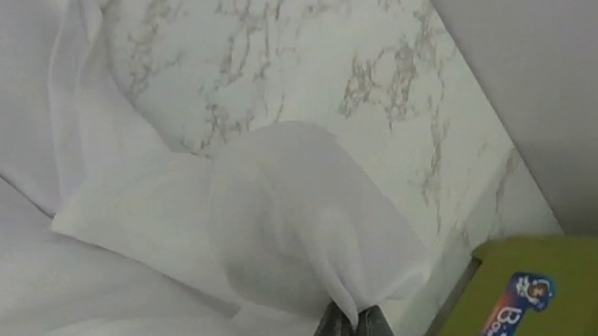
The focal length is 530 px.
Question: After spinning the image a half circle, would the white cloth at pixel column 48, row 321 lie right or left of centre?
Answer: right

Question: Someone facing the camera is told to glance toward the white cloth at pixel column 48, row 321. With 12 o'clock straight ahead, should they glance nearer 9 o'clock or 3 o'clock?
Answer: 3 o'clock

